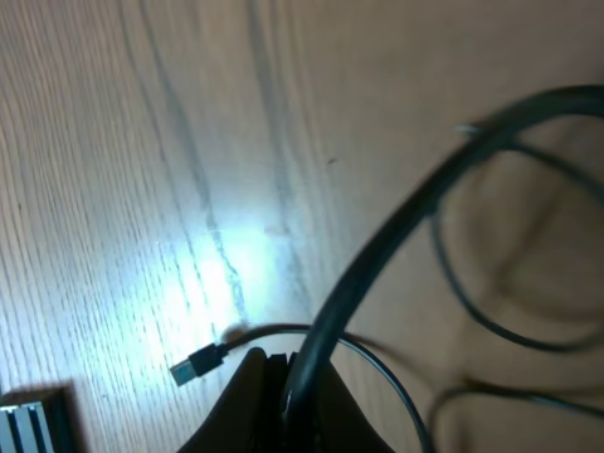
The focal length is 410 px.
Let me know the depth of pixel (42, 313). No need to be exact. 29 cm
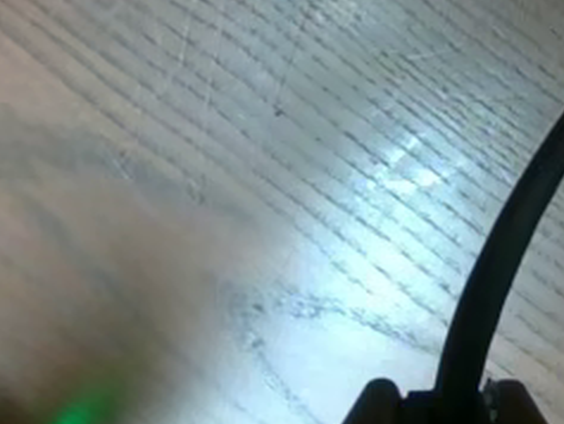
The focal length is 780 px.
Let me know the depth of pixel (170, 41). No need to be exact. 22 cm
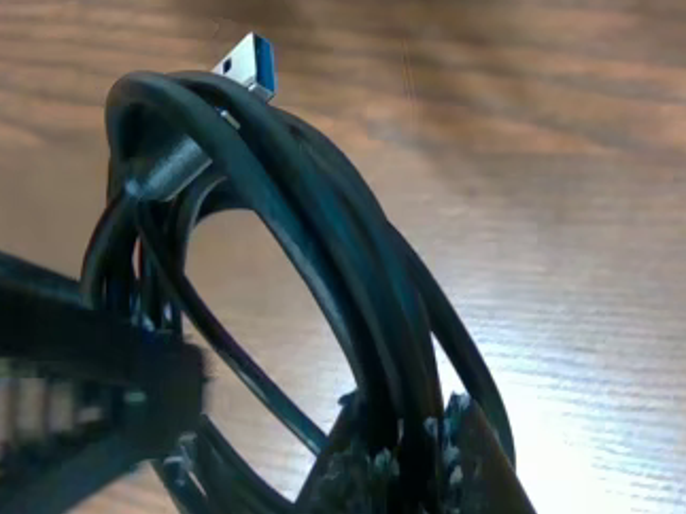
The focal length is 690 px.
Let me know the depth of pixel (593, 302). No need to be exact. 27 cm
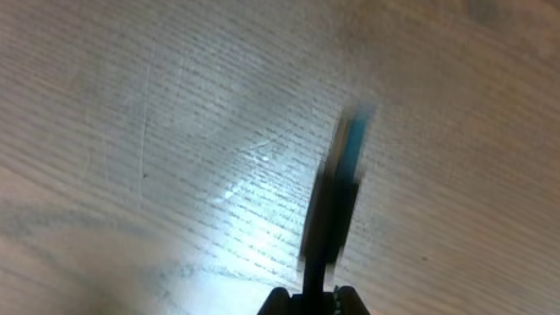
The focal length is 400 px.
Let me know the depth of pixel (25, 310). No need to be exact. 29 cm
